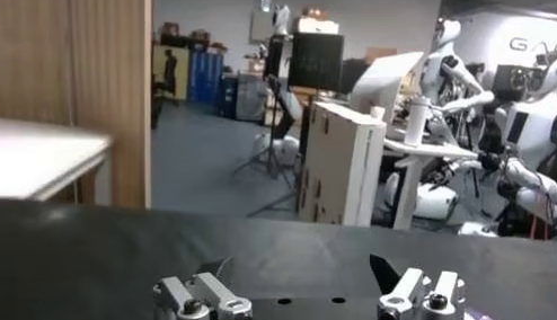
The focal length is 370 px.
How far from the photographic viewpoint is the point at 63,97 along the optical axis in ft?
4.339

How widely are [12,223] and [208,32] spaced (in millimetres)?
6084

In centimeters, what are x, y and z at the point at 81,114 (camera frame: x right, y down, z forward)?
(-68.0, -15.6, 130.0)

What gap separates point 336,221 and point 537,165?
3.730ft

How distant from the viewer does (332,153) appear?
1560 millimetres

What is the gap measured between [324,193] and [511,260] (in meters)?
1.086

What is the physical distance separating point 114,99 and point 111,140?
131mm

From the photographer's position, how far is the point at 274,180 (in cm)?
343.6

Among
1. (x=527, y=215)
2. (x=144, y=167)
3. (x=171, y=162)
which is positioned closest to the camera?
(x=144, y=167)

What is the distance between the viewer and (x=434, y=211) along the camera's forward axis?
280.5cm

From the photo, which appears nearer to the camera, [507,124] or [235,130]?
[507,124]

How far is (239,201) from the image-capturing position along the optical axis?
2.846m

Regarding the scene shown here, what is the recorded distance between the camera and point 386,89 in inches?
98.42

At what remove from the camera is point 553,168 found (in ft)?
5.729

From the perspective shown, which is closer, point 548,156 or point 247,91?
point 548,156

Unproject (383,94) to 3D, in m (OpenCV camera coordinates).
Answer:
(0.721, -0.448, 2.528)

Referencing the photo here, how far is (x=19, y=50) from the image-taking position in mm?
1257

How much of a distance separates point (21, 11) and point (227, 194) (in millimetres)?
1922

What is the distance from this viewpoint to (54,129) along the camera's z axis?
109.5 cm

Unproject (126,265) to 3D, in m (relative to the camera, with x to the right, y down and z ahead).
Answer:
(-0.183, 0.127, 0.445)

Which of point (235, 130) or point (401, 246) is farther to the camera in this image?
point (235, 130)

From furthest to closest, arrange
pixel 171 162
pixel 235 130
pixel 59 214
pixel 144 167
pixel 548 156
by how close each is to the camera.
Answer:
1. pixel 235 130
2. pixel 171 162
3. pixel 548 156
4. pixel 144 167
5. pixel 59 214

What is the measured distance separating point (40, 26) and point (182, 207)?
1.565 metres
